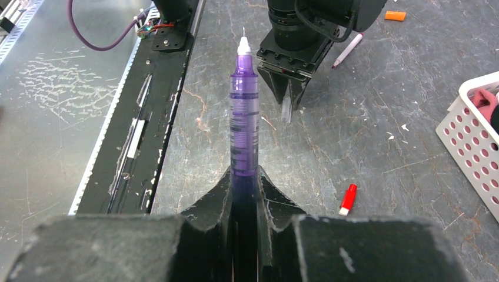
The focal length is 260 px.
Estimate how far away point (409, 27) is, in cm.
42.5
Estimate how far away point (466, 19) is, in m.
0.41
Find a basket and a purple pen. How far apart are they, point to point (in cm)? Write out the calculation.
Basket: pixel (468, 136), depth ≈ 27.9 cm
Purple pen: pixel (245, 107), depth ≈ 8.8 cm
Offset in the image plane ≈ 24.6 cm
Depth offset = 27.9 - 8.8 = 19.1 cm
Total distance = sqrt(offset in the image plane^2 + depth offset^2) = sqrt(24.6^2 + 19.1^2) = 31.1 cm
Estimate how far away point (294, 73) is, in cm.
31.5
